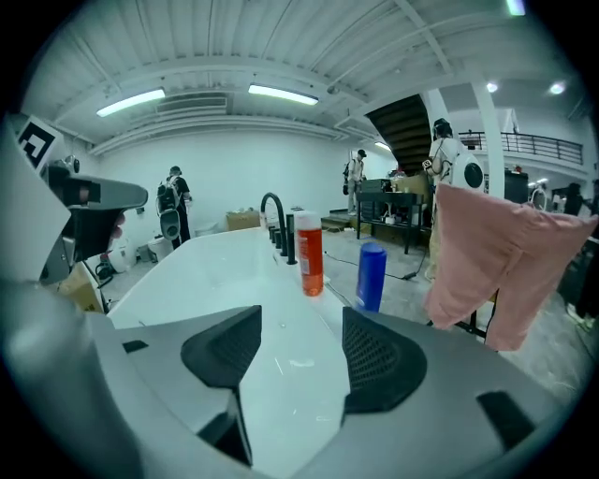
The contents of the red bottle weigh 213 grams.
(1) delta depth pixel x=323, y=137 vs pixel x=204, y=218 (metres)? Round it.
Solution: 0.9
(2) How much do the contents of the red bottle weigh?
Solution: 213 grams
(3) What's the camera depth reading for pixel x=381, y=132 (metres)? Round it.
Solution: 2.9
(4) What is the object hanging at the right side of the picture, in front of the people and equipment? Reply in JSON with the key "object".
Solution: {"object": "pink garment"}
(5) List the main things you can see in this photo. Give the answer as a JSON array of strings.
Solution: ["white bathtub or basin", "black faucet", "red bottle", "blue bottle", "pink garment", "gripper jaws", "people", "dark table", "staircase", "ceiling lights", "cardboard box"]
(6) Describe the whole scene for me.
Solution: A gripper with dark textured pads reaches over a glossy white tub in a large, bright room with white walls and strip lights on the ceiling. Two bottles and a black faucet are at the tub's edge, and a pink garment hangs to the right. Several people wearing gear stand in the background, near a dark table and a staircase.
